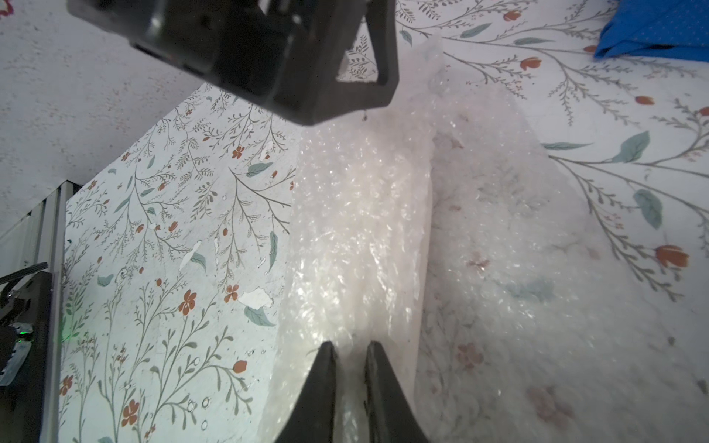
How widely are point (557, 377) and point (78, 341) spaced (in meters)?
0.387

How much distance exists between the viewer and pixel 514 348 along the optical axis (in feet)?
0.423

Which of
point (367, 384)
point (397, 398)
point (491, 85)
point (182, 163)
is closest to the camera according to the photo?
point (397, 398)

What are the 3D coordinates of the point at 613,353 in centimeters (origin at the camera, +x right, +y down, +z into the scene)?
(12.3, 6.0, 11.6)

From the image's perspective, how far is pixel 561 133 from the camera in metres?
0.174

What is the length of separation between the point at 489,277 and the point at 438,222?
0.045m

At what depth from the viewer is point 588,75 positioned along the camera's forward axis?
0.189m

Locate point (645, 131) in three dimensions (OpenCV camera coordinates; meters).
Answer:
(0.186, -0.050, 0.156)

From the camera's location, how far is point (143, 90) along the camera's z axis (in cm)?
44.5

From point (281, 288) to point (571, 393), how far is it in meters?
0.177

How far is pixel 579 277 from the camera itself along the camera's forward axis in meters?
0.134

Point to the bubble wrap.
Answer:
(357, 215)

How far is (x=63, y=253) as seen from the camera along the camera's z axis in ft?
1.085

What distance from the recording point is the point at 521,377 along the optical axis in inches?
4.84

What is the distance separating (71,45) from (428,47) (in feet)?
1.698

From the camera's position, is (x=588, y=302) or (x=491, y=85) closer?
(x=588, y=302)

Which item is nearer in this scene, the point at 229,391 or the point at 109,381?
the point at 229,391

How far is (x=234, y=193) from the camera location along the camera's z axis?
0.266 meters
